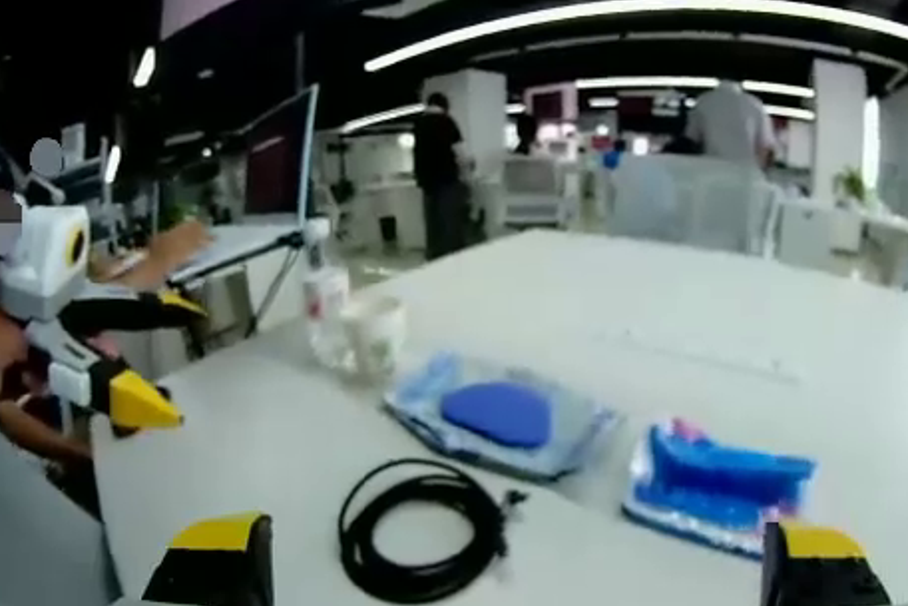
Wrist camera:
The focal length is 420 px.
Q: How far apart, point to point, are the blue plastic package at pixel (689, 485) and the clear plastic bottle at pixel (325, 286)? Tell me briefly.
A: Looks like 41.9 cm.
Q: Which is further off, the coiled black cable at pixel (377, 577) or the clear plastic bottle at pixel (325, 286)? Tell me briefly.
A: The clear plastic bottle, it's more distant.
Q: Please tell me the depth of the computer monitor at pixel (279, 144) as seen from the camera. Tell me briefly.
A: The computer monitor at pixel (279, 144) sits about 64.2 cm away.
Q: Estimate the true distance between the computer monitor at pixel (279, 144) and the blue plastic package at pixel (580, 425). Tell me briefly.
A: Just about 71.6 cm.
